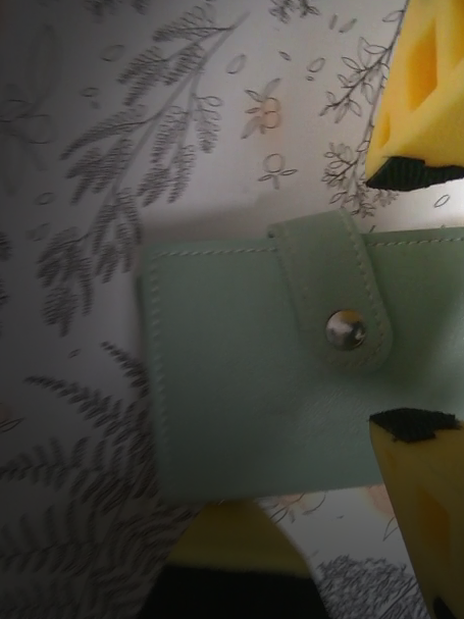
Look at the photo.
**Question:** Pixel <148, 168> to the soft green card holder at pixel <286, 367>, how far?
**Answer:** 7.2 centimeters

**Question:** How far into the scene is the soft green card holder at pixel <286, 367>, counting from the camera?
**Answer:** 10.8 centimeters

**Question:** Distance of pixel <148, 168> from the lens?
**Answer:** 12.1 centimeters

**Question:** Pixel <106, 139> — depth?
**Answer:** 12.0 centimeters

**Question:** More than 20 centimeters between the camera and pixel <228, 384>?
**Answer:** No

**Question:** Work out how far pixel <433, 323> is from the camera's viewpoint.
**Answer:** 10.9 centimeters

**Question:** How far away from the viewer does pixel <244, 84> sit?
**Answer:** 11.7 centimeters

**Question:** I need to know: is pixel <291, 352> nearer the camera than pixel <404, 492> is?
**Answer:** No

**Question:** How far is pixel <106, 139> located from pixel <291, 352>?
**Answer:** 8.4 centimeters

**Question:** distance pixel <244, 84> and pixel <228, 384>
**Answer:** 8.8 centimeters

